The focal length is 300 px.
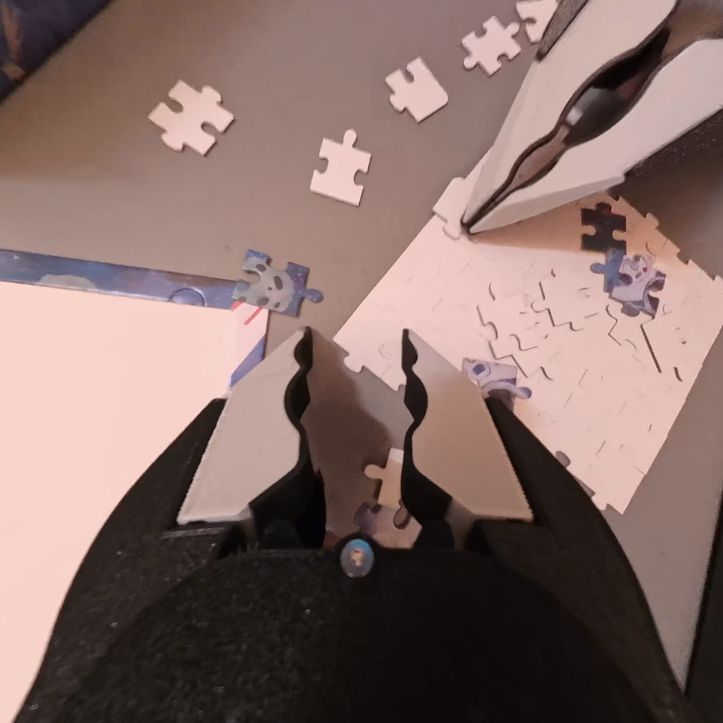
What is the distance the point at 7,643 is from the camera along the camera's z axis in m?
0.12

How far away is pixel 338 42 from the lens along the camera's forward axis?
17.5 centimetres

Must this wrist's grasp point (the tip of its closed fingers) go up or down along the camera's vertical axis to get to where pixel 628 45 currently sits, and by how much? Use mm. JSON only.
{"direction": "up", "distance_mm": 99}

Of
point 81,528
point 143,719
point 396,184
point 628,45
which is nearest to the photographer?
point 143,719

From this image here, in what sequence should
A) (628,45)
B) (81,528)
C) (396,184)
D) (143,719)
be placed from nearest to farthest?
(143,719)
(628,45)
(81,528)
(396,184)

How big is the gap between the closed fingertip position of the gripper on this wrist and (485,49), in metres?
0.20

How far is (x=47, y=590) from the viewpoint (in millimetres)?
125

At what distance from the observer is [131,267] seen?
0.14m

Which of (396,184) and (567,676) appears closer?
(567,676)

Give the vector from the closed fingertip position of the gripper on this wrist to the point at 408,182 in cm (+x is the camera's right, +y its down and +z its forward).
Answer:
(2.6, -8.7, 2.0)

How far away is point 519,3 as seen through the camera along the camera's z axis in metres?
0.20

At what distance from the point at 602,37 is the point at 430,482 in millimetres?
168

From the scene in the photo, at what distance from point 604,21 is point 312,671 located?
20.1 cm

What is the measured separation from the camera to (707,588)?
0.573ft

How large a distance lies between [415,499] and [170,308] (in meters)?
0.14

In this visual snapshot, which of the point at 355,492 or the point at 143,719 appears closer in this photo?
the point at 143,719

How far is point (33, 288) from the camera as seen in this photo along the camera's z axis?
137 mm

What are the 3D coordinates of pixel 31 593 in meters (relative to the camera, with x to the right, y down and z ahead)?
(-0.135, 0.095, 0.124)

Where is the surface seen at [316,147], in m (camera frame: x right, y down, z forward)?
(-0.025, -0.117, 0.166)

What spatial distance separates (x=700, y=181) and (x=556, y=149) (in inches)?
4.36

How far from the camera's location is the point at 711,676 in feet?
0.52

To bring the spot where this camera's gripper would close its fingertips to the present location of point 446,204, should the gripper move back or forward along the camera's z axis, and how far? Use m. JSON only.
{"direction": "forward", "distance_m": 0.021}

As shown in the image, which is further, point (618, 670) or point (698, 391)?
point (698, 391)

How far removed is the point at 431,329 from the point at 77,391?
17.0 centimetres

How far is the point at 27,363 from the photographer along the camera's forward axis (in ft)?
0.44

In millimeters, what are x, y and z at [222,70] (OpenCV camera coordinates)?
(-74, -155, 162)

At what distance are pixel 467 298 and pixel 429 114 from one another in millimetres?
111
